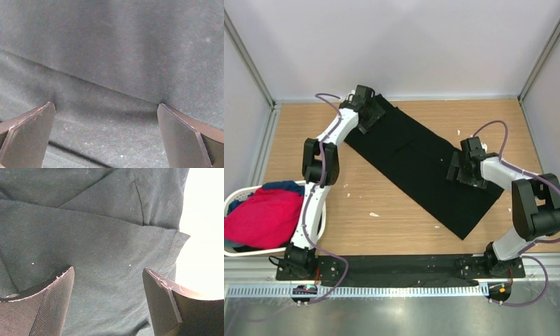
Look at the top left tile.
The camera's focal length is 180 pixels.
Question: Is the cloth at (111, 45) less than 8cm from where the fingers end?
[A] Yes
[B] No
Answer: [A] Yes

